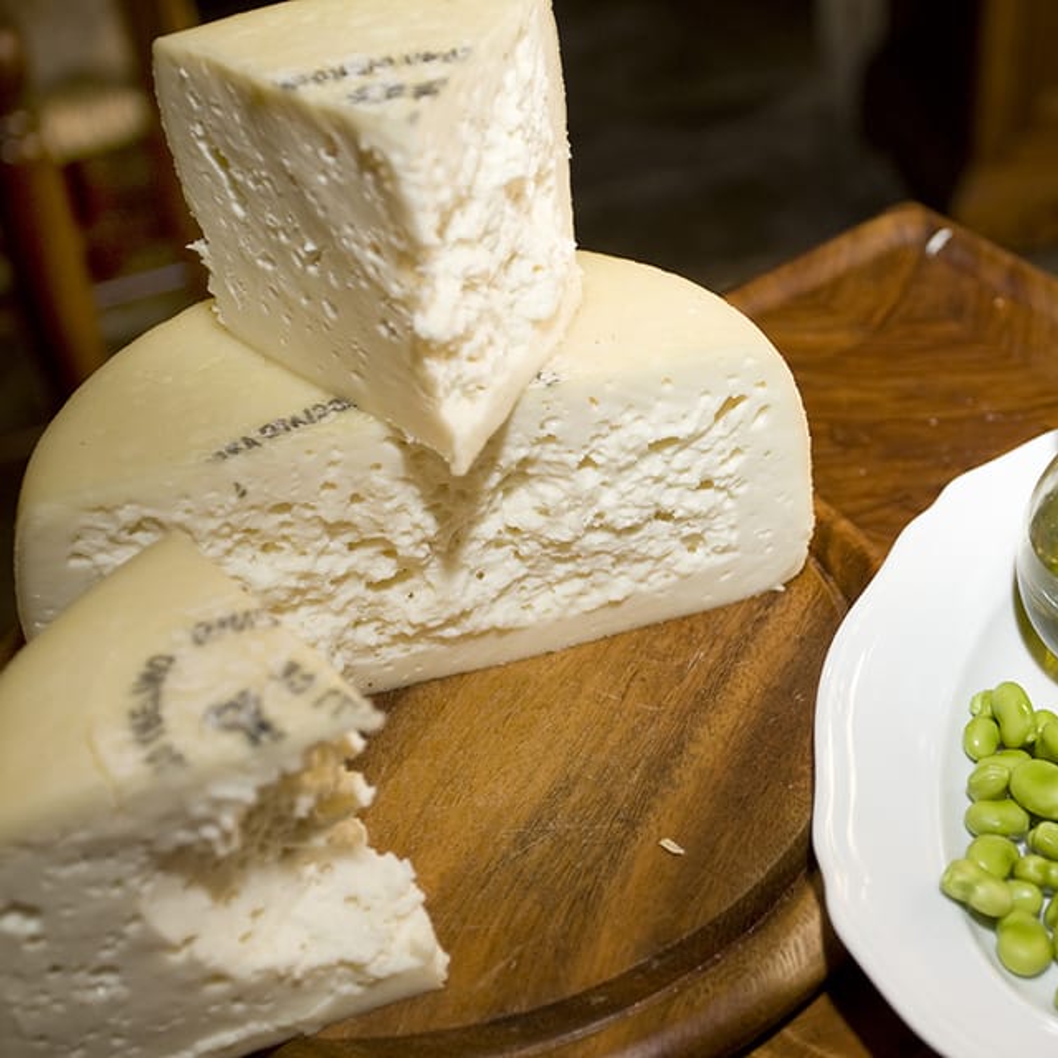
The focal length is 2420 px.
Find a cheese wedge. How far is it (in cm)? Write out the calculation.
Location: (420, 538)
Edge pixels: (23, 505), (804, 471)
Apparent size = √((804 − 23)² + (505 − 471)²) = 782 px
Real size ≈ 25.4 cm
Distance from the camera = focal length × real size / apparent size = 2420 × 25.4 / 782 = 78.6 cm
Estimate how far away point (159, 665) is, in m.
0.66
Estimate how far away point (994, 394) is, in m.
0.90
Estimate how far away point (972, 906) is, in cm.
67.9
